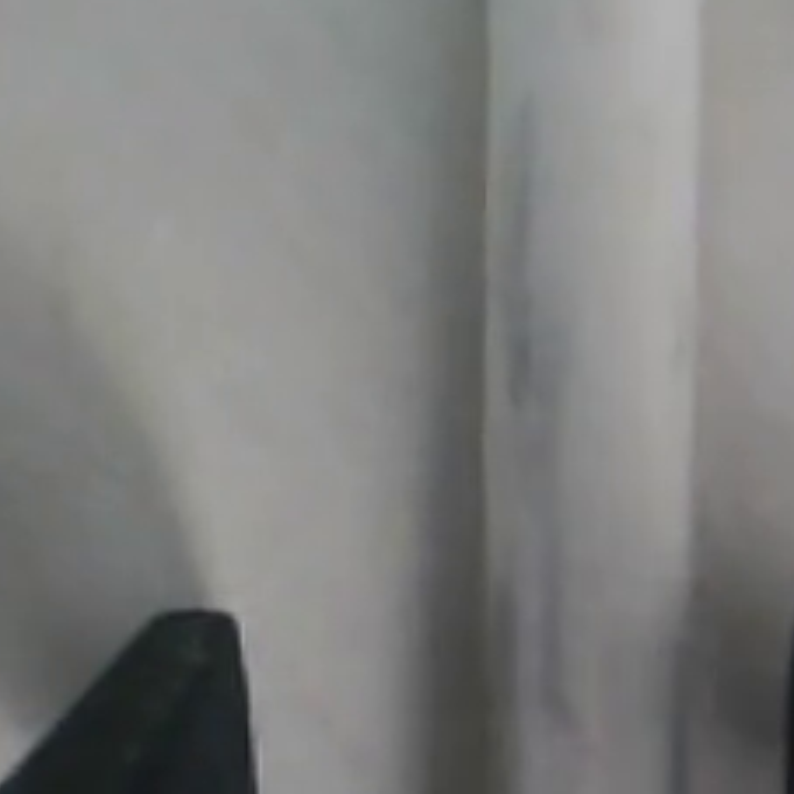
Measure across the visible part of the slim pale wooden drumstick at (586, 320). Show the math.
Real size ≈ 1.5 cm
Edges: (489, 320), (692, 322)
Size in pixels = √((692 − 489)² + (322 − 320)²) = 203 px
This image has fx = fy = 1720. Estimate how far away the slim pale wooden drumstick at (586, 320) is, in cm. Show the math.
Depth = focal length × real size ÷ size in pixels = 1720 × 1.5 ÷ 203 = 12.7 cm
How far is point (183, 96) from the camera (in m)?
0.127
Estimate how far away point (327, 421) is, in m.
0.129
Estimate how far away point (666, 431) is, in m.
0.129
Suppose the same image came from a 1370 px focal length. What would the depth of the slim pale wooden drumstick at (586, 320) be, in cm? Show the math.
Depth = focal length × real size ÷ size in pixels = 1370 × 1.5 ÷ 203 = 10.1 cm
